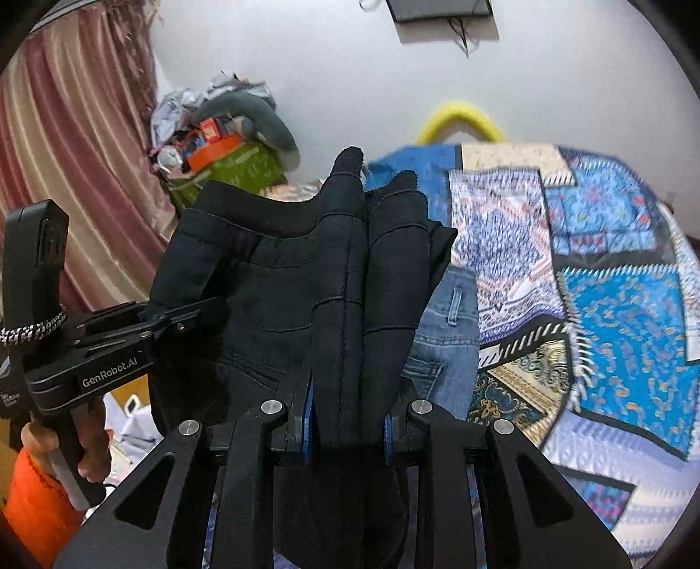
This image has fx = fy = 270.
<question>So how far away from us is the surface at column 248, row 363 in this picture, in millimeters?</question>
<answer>164 millimeters</answer>
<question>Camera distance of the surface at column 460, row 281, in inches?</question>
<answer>12.3 inches</answer>
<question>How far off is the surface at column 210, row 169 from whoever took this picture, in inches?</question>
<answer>42.3 inches</answer>
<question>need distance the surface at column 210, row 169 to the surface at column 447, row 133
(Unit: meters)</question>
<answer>1.099 meters</answer>
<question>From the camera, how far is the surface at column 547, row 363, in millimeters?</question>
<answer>161 millimeters</answer>
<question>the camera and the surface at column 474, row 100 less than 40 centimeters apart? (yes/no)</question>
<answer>no</answer>
